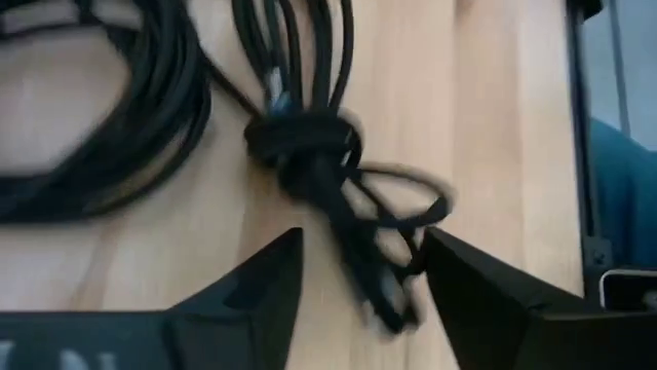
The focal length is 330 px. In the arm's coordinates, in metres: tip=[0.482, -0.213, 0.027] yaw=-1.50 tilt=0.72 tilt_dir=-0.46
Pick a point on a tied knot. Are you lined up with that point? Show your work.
Tied knot: at (344, 221)
Where the gripper would land if lowered straight down: (362, 246)
Offset right in the image ~ -0.007 m
Offset up in the image ~ 0.008 m
Image right, in the arm's axes = (cos(yaw), sin(yaw)) = (cos(-1.50), sin(-1.50)) = (0.071, -0.997)
Image up, in the arm's axes = (-sin(yaw), cos(yaw)) = (0.997, 0.071)
Move = offset right * image right + offset up * image up = -0.007 * (0.071, -0.997) + 0.008 * (0.997, 0.071) = (0.007, 0.008) m
New position = tip + move = (0.482, -0.213) + (0.007, 0.008) = (0.489, -0.205) m
Length of the move = sqrt(0.007**2 + 0.008**2) = 0.011 m
Lined up (within 0.02 m)? 0.011 < 0.02, so yes
